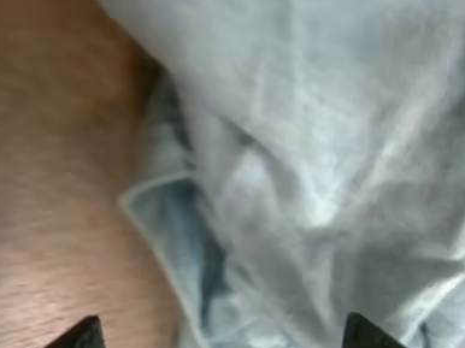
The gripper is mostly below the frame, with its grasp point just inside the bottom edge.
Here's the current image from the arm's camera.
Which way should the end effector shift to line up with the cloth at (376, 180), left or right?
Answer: right
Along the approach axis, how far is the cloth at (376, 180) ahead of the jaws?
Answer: 4.1 cm
